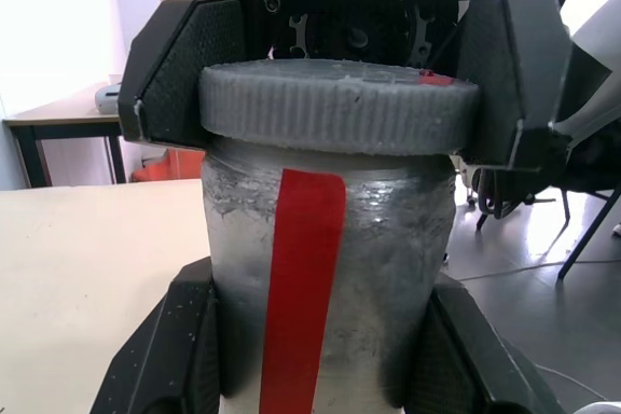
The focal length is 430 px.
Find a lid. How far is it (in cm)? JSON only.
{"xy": [340, 106], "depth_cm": 5.6}
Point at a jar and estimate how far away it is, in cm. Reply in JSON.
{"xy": [323, 339], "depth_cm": 6.9}
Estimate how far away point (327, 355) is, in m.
0.070
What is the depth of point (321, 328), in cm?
6.8
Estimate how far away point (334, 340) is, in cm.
6.9
